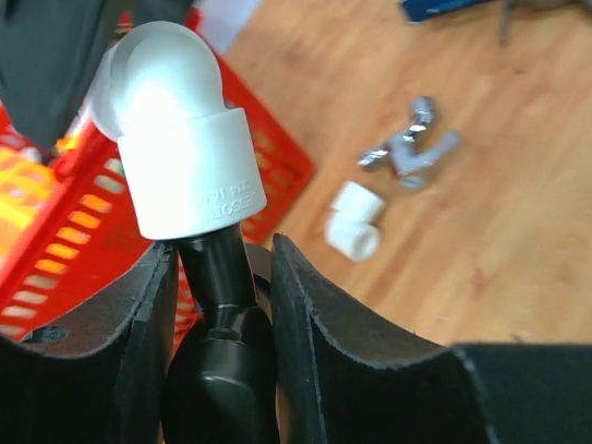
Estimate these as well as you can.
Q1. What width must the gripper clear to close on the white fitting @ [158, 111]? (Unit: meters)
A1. 0.031 m.

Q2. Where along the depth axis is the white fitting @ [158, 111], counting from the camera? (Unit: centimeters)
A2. 11.9 cm.

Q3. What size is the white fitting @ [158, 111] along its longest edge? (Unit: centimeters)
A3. 5.8 cm.

